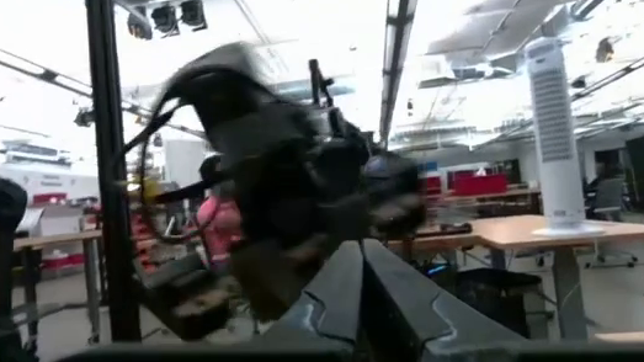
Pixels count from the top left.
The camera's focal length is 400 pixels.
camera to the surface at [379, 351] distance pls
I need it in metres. around 0.085 m
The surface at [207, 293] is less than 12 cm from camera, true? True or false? false
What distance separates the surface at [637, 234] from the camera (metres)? around 1.783 m
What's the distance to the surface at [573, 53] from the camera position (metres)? around 4.588 m
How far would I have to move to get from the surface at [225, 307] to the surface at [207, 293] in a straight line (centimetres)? around 1.4 cm
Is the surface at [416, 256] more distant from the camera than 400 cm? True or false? false
